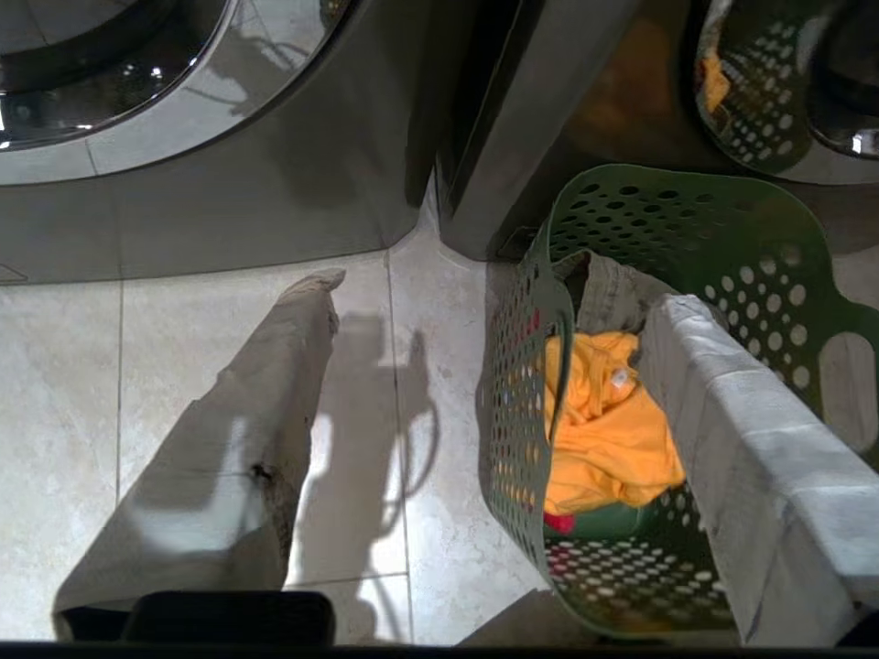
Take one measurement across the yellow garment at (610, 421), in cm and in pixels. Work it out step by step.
Actual size ~ 18.3 cm
Edges: (605, 333), (615, 500)
Apparent size = sqrt((615 - 605)**2 + (500 - 333)**2) = 167 px
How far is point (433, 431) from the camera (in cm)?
75.2
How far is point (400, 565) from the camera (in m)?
0.71
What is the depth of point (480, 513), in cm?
74.0
